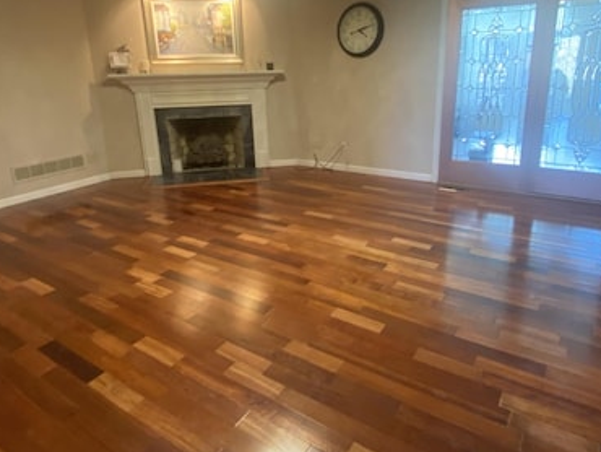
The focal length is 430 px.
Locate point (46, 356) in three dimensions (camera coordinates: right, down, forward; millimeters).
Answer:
(-1244, 622, 2172)

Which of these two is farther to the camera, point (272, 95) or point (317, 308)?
point (272, 95)

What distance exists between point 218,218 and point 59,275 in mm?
1364

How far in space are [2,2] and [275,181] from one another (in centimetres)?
332

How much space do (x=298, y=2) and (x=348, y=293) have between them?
3.99 m

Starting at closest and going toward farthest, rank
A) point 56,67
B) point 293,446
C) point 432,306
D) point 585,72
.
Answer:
point 293,446, point 432,306, point 585,72, point 56,67

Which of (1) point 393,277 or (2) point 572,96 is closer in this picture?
(1) point 393,277

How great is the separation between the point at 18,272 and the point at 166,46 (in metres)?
3.14

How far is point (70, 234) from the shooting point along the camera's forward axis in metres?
3.64

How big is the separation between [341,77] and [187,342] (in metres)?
3.85

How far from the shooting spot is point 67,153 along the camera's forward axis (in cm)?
491

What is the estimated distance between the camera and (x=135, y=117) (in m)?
5.18

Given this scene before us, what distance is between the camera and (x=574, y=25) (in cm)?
367

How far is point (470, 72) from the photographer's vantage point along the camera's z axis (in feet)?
14.1

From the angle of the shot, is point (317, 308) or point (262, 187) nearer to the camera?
point (317, 308)

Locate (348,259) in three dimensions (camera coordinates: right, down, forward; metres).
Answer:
(0.34, 0.22, 3.07)

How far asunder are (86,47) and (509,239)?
491cm

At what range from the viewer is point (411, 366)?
2.05 meters

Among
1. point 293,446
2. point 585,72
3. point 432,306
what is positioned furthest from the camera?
point 585,72

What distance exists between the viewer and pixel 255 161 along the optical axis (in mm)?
5585

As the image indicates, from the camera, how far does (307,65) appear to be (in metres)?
5.25

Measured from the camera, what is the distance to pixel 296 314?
245cm

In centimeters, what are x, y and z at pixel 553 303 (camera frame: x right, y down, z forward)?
(143, 42, 249)
